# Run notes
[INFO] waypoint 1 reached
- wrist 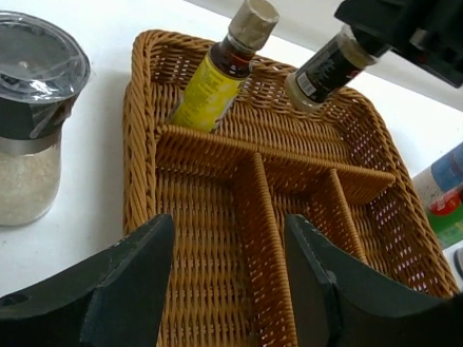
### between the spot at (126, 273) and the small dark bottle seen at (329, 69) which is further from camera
small dark bottle seen at (329, 69)

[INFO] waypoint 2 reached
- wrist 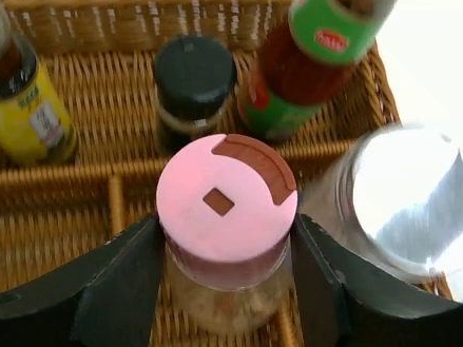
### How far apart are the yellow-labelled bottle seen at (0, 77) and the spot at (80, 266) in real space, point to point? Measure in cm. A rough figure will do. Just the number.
12

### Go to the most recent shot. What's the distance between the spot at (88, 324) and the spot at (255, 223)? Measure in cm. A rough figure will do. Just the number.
7

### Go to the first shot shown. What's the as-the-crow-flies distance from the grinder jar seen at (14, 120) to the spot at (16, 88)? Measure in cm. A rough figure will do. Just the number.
2

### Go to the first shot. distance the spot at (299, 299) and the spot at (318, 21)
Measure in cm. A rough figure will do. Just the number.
61

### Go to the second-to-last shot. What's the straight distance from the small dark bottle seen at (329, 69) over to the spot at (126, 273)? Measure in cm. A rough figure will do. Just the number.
26

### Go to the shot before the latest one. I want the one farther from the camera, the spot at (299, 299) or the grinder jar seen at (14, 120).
grinder jar seen at (14, 120)

